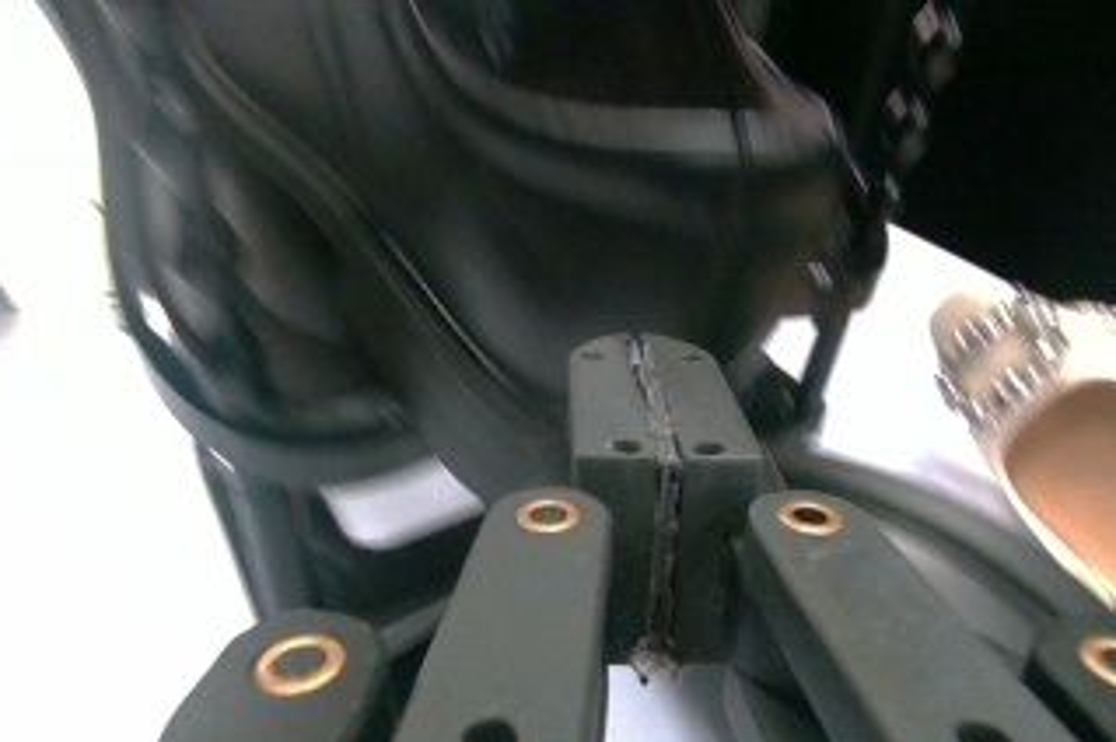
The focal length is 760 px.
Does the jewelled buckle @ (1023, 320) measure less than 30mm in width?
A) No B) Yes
A

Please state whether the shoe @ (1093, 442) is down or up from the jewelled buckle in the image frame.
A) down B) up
A

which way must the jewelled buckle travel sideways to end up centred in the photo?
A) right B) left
B

